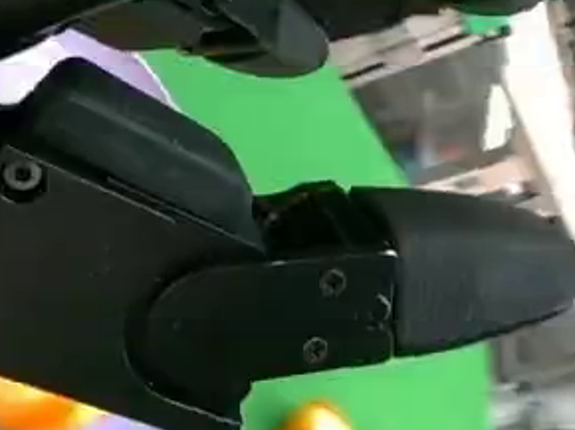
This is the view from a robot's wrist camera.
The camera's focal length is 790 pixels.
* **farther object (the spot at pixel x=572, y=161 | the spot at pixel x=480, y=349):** spot at pixel x=572, y=161
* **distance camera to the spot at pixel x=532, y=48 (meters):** 1.46
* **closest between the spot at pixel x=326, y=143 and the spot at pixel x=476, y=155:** spot at pixel x=326, y=143
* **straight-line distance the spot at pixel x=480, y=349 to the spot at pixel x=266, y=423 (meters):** 0.41
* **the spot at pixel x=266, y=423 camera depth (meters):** 0.42
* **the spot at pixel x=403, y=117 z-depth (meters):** 2.41
